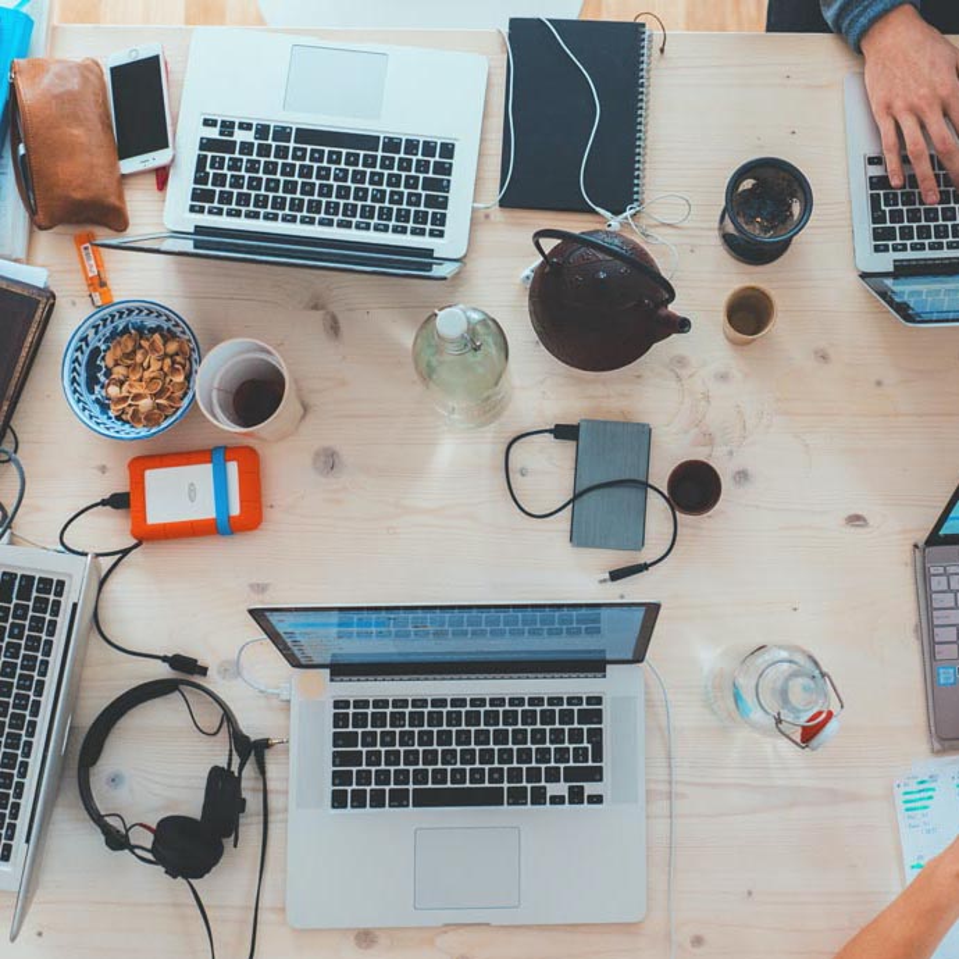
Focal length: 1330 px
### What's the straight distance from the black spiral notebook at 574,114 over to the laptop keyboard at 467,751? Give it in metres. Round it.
0.7 metres

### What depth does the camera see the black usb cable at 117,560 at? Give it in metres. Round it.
1.4 metres

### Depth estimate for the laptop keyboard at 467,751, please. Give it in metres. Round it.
1.4 metres

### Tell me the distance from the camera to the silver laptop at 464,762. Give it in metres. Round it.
1.4 metres

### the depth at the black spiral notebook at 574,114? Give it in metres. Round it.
1.4 metres

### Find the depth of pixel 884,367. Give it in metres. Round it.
1.4 metres

